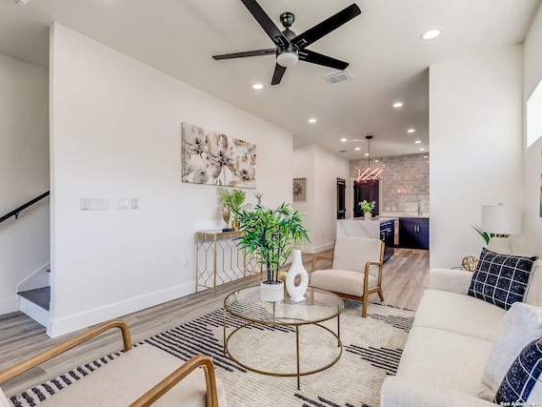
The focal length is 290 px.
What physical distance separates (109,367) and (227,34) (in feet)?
8.94

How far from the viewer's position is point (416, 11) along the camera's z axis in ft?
7.67

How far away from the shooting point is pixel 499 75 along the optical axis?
2.88m

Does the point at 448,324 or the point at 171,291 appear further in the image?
the point at 171,291

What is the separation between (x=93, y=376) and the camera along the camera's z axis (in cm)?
125

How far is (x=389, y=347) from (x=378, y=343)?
85 mm

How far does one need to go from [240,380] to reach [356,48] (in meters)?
3.07

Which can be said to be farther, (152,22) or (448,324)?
(152,22)

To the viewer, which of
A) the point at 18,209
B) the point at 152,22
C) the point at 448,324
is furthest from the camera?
the point at 18,209

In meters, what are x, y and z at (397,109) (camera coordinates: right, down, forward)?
(2.04, -1.51, 4.59)

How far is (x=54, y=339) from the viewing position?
250cm

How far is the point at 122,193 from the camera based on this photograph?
122 inches

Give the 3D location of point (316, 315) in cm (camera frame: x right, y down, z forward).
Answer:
(32, 78, 201)

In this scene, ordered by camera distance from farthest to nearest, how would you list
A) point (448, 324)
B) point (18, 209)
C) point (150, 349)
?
point (18, 209), point (448, 324), point (150, 349)

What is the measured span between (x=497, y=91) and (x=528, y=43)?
1.44 ft

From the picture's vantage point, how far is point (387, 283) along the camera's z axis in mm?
4177

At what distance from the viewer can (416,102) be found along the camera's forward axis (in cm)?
431

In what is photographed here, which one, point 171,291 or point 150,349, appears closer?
point 150,349

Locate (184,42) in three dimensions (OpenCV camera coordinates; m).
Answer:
(-0.84, -1.57, 2.84)

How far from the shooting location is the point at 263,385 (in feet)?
5.97

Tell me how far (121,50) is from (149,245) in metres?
2.09

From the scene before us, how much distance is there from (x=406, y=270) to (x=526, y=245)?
248cm

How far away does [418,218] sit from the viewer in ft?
24.9
